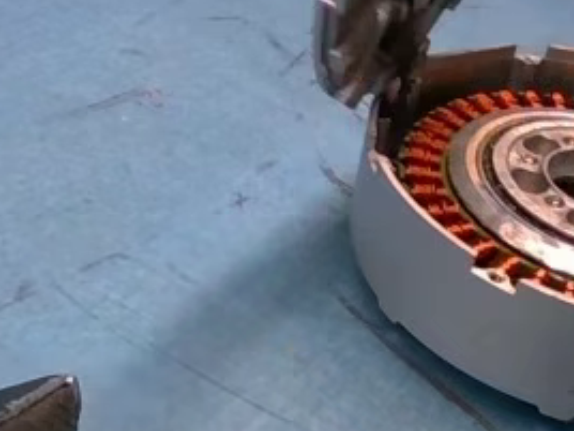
Estimate the distance from the camera to pixel column 210, row 363. Roughly is fine. Tell me briefly. -> That's 15 centimeters.
Pixel column 37, row 97 — depth? Roughly is fine. Tell me briefly. -> Around 22 centimeters.
For my depth test, please say which of pixel column 378, row 269 and pixel column 24, row 127 is the farther object. Tell me briefly. -> Pixel column 24, row 127 lies farther out.
Is pixel column 112, row 37 nearer than 20 centimeters to the camera or not? -> No
Depth estimate for pixel column 320, row 322, please. Roughly is fine. Tell me briefly. -> 17 centimeters or so.
Pixel column 378, row 269 from pixel column 37, row 97, distance? Roughly is fine. Tell me briefly. -> approx 11 centimeters
Pixel column 112, row 37 to pixel column 210, row 363, how far? Roughly is fine. Tell me briefly. -> 13 centimeters or so.
